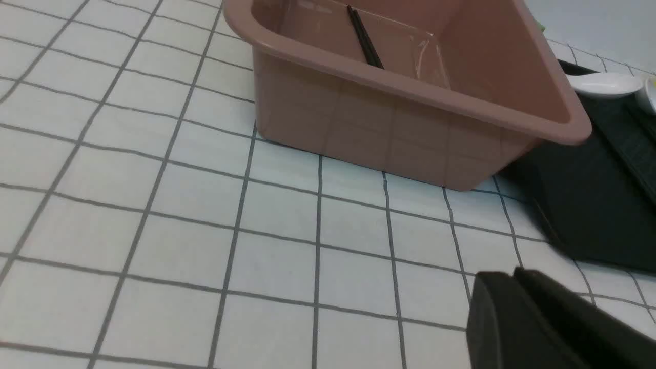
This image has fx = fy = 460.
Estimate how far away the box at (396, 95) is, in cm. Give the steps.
Actual span ≈ 21.3 cm
Opposite edges: (254, 95), (576, 95)
Span in the image = 576 − 254 = 322 px
Distance = focal length × actual span / span in the image = 460 × 21.3 / 322 = 30.4 cm
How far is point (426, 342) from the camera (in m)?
0.251
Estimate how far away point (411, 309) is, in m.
0.262
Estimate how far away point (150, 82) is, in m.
0.318
